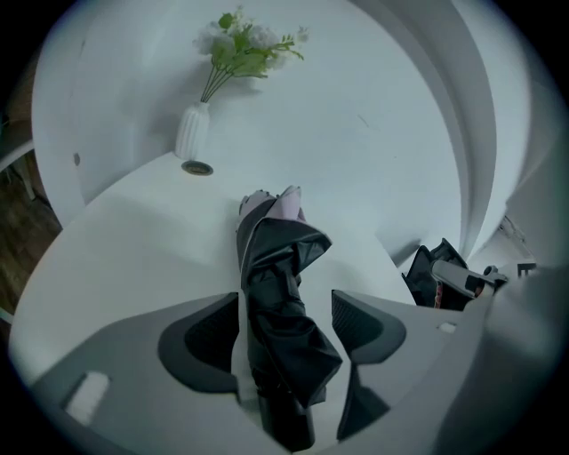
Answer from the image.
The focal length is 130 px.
**what depth is the flower vase located at (193, 133) at**
Maybe 208 mm.

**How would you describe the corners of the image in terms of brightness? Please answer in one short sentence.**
The corners of the image are dark, consistent with a wide-angle lens.

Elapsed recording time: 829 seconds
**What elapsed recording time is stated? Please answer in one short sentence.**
The stated elapsed recording time is 829 seconds.

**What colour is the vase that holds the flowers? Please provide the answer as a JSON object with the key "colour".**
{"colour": "white"}

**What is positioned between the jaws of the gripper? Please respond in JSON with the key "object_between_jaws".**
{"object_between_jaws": "a folded black umbrella"}

**i need the depth for the spot at (328, 123)**
I'd estimate 274 mm.

